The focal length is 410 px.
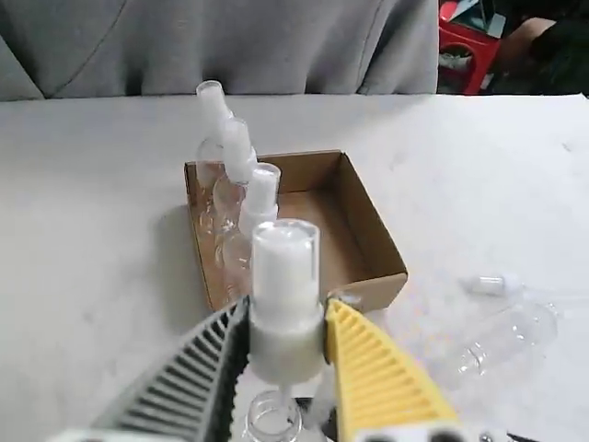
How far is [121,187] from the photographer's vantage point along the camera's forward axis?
0.408 metres

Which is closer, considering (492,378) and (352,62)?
(492,378)

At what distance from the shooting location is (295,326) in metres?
0.114

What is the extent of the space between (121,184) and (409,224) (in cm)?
29.5

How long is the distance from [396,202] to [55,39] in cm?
39.1

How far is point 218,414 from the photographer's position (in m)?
0.084

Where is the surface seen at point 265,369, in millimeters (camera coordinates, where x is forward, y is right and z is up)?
(122, -9, -43)

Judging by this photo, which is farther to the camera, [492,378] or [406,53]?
[406,53]

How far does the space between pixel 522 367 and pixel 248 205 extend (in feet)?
0.909

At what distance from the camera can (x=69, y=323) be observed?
31.4 cm

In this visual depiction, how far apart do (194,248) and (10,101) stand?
0.300 metres

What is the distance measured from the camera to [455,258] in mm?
417

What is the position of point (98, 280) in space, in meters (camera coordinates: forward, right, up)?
(0.341, -0.161, -0.048)

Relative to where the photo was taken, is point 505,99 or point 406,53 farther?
point 505,99

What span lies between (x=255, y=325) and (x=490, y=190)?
45.2 cm

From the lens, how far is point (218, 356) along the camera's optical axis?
96 millimetres

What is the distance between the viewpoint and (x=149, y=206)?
398 millimetres

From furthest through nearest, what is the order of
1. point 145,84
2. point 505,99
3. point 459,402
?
point 505,99
point 145,84
point 459,402

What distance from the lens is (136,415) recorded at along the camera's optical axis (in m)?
0.079

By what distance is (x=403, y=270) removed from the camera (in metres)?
0.332

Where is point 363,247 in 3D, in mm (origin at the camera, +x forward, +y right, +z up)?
(390, 64, -24)

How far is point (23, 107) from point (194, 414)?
0.500 m

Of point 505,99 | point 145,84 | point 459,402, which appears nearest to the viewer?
point 459,402
